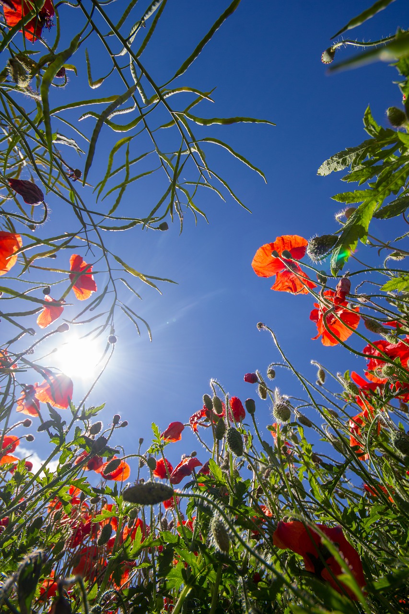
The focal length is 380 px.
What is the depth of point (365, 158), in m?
0.249
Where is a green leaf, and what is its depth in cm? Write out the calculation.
Location: (352, 234)
Opposite edges: (332, 272), (371, 200)
Span in pixels = √((371 - 332)² + (272 - 200)²) = 82 px
Actual span ≈ 5.3 cm
Depth = focal length × actual span / span in pixels = 380 × 5.3 / 82 = 24.6 cm
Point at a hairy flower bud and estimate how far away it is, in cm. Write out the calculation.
Location: (220, 535)
Opposite edges: (214, 515), (225, 554)
Span in pixels = √((225 - 214)² + (554 - 515)²) = 41 px
Actual span ≈ 2.1 cm
Depth = focal length × actual span / span in pixels = 380 × 2.1 / 41 = 19.5 cm
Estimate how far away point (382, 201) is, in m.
0.244
